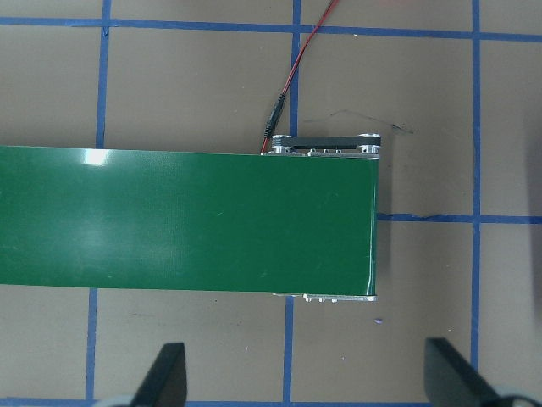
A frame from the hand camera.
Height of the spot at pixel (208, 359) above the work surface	0 millimeters.
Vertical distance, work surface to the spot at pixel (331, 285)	72 millimeters.
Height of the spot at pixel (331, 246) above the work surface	72 millimeters.
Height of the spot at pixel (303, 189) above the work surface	72 millimeters.
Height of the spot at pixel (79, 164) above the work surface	70 millimeters.
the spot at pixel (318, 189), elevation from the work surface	72 millimeters.
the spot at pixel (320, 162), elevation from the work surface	73 millimeters.
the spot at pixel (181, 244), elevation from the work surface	71 millimeters.
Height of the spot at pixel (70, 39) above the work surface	0 millimeters.
